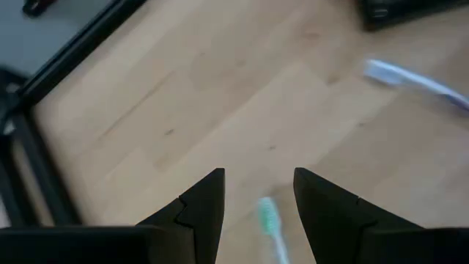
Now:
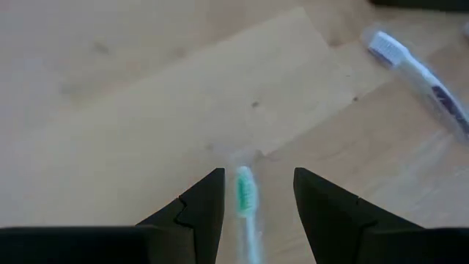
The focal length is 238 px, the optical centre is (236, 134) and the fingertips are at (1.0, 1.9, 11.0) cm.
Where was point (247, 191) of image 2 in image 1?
[270, 215]
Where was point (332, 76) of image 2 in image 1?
[333, 110]
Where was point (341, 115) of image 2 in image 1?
[347, 141]
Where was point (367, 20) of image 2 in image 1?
[363, 48]
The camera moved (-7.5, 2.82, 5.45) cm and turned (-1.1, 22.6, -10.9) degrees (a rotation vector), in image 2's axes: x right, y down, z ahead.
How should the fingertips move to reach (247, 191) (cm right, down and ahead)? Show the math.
Same point in image 1: (270, 215)
Lens distortion: small
Corrected for the turn = (270, 215) rotated by (1.1, -22.6, 10.9) degrees = (159, 209)
Shift in x = 159 - 247 = -88 px
Pixels from centre = 159 - 236 = -77 px
Depth = (focal length · move right - pixels from centre · move ahead) / shift = (238 · (-7.5) - (-77) · 5.45) / (-88) = (-1785 - (-419.65)) / (-88) = -1365.35 / (-88) = 15.5 cm
Right of the camera = (x - centre x) · depth / focal length = (247 - 236) · 15.5 / 238 = 0.7 cm
Down from the camera = (y - centre y) · depth / focal length = (191 - 134) · 15.5 / 238 = 3.7 cm
From the fingertips = (right, down, depth) - fingertips = (0.7, 3.7, 15.5) - (1.0, 1.9, 11.0) = (-0.3, 1.8, 4.5) cm
Between the fingers? no
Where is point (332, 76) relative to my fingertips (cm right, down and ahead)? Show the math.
Same point in image 1: (333, 110)
Lens distortion: small
Corrected for the turn = (333, 110) rotated by (1.1, -22.6, 10.9) degrees = (238, 116)
Shift in x = 238 - 332 = -94 px
Pixels from centre = 238 - 236 = 2 px
Depth = (focal length · move right - pixels from centre · move ahead) / shift = (238 · (-7.5) - 2 · 5.45) / (-94) = (-1785 - 10.9) / (-94) = -1795.9 / (-94) = 19.1 cm
Right of the camera = (x - centre x) · depth / focal length = (332 - 236) · 19.1 / 238 = 7.7 cm
Down from the camera = (y - centre y) · depth / focal length = (76 - 134) · 19.1 / 238 = -4.7 cm
From the fingertips = (right, down, depth) - fingertips = (7.7, -4.7, 19.1) - (1.0, 1.9, 11.0) = (6.7, -6.6, 8.1) cm
Between the fingers? no
